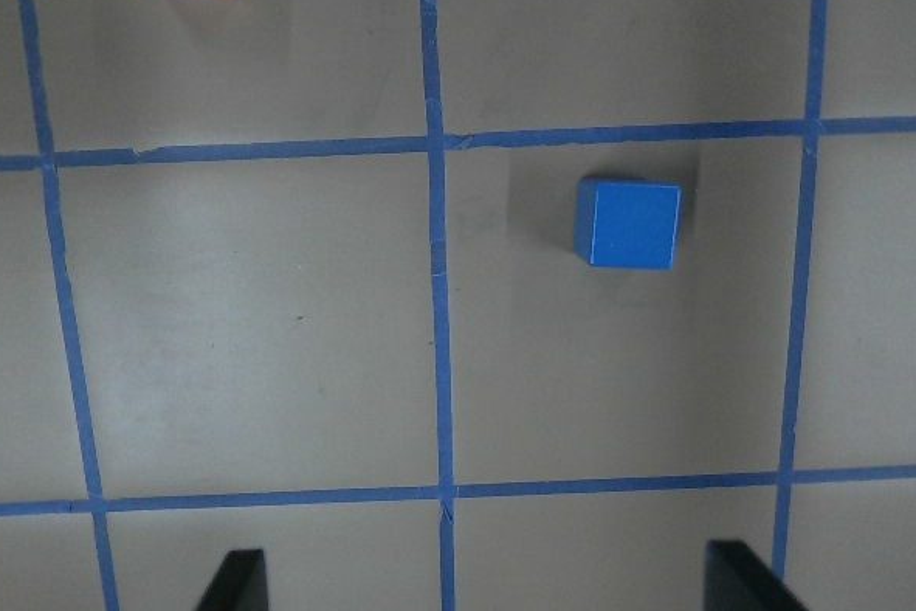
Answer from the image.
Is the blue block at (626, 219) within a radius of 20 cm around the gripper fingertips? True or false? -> false
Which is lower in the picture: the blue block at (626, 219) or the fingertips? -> the fingertips
